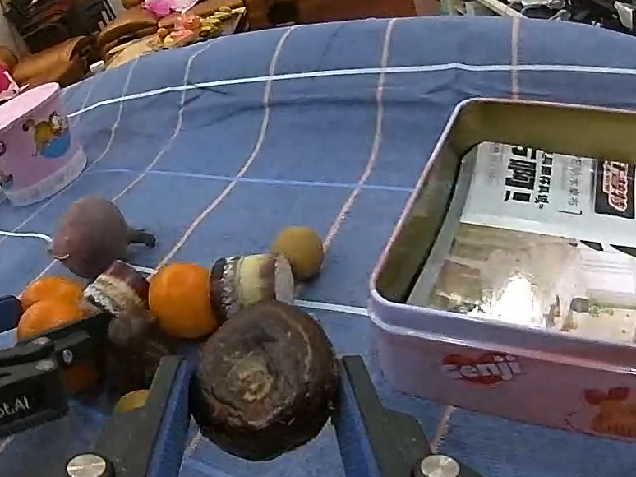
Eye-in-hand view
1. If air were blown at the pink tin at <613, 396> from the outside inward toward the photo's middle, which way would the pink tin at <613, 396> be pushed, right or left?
left
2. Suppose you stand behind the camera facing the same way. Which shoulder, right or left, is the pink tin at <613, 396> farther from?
left
